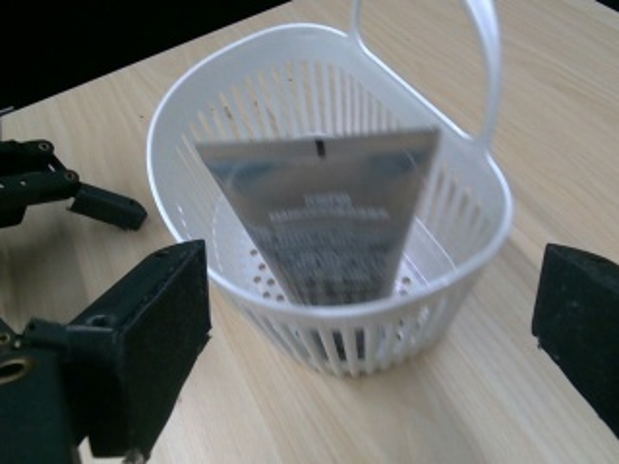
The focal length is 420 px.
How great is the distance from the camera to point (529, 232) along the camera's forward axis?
24.8 centimetres

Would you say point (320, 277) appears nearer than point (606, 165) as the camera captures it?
Yes

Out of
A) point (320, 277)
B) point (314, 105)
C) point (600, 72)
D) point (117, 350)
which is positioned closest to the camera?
point (117, 350)

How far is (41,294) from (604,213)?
0.352 metres

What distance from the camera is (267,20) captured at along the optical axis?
406 mm

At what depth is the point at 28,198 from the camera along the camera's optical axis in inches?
9.43

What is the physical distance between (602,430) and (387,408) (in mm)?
99

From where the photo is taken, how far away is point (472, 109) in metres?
0.311

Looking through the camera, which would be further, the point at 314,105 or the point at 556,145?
the point at 556,145

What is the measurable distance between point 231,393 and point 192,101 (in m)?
0.149

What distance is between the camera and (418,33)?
37.0 cm

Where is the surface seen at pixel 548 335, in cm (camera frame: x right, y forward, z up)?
(5.4, 9.2, -2.3)

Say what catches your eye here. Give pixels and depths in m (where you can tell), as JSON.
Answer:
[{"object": "white slotted basket", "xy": [463, 254]}, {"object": "silver tube", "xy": [337, 217], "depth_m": 0.122}]

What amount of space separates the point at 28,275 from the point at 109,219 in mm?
66

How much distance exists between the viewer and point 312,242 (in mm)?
132

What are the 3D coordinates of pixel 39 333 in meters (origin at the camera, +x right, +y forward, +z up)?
(-0.127, 0.203, -0.048)

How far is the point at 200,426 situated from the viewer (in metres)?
0.213

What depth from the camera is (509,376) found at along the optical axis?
0.677 feet
